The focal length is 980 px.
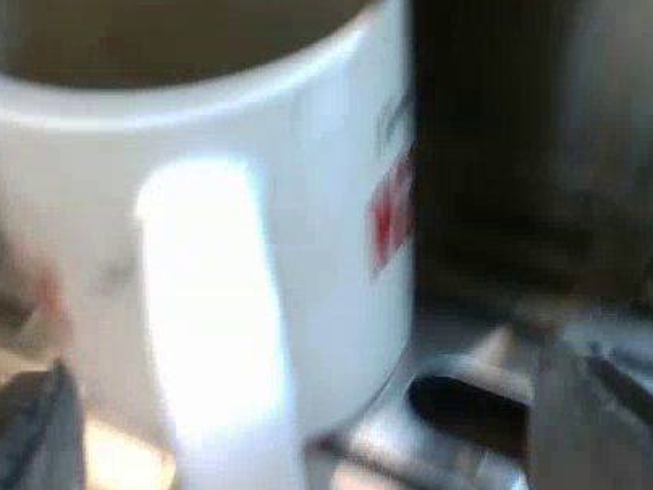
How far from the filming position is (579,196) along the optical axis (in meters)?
0.258

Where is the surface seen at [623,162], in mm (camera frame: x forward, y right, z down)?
(249, 74, -21)

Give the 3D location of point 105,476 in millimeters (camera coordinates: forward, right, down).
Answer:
(213, -47, 49)

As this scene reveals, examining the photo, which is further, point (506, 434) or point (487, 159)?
point (487, 159)

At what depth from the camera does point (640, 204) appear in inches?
9.94

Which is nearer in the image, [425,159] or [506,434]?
[506,434]

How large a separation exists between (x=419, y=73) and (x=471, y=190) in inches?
1.33

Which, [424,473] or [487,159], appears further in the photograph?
[487,159]

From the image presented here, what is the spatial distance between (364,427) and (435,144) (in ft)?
0.293

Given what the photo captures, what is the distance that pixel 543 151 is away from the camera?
0.257 meters

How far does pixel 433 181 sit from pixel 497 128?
0.072 ft

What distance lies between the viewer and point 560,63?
0.782 ft

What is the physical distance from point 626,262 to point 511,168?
40 millimetres

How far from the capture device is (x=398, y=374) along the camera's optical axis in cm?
22.5

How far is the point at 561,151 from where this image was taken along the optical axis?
0.254 metres

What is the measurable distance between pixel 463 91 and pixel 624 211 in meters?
0.051

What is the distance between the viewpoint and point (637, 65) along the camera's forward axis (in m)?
0.230

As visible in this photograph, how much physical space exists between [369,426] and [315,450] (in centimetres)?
1.3

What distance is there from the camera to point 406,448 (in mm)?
212

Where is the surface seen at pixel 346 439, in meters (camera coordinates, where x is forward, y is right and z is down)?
(0.214, 0.004, 0.042)

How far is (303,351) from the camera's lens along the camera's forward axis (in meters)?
0.194
